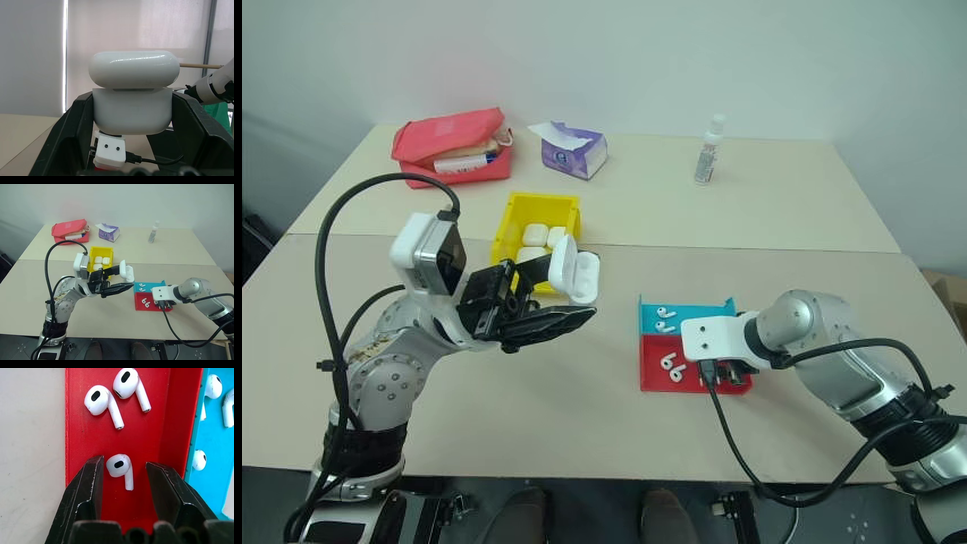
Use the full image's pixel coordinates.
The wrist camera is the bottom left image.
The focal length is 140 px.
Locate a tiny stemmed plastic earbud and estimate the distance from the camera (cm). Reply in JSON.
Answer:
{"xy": [118, 469], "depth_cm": 10.1}

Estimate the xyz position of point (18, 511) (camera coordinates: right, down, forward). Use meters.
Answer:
(-0.069, 0.039, 0.101)

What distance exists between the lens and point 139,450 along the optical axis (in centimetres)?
10.9

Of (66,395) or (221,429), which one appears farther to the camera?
(221,429)

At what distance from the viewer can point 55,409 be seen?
92 mm

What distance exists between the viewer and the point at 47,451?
0.097m

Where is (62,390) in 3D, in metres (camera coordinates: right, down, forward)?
(-0.034, -0.041, 0.091)

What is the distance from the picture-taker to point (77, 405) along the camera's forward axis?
9.5 cm

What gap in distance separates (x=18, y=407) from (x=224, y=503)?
197 millimetres

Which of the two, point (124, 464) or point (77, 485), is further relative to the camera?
point (124, 464)

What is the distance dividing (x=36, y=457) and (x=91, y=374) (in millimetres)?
66

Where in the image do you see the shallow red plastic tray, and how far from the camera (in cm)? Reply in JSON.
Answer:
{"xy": [161, 423], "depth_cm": 11.0}

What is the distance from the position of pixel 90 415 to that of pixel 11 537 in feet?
0.341

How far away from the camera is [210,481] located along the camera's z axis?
5.33 inches

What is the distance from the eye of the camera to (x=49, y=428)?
0.094 m

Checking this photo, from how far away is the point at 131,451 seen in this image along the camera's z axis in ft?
0.355

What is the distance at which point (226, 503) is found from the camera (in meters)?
0.147

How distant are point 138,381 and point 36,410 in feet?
0.225

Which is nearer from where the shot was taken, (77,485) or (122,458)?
(77,485)
